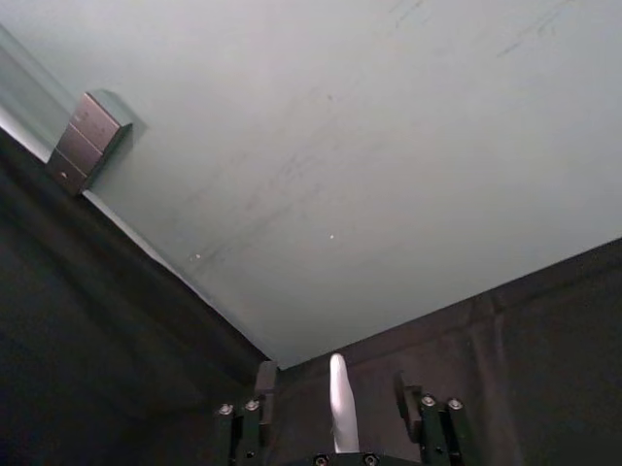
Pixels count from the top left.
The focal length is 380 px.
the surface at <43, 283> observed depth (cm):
80.0
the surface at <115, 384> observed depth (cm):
84.4
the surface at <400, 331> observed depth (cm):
47.0
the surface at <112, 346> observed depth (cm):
85.3
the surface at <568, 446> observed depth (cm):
25.4
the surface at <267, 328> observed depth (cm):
100.5
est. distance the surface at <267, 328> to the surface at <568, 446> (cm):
81.1
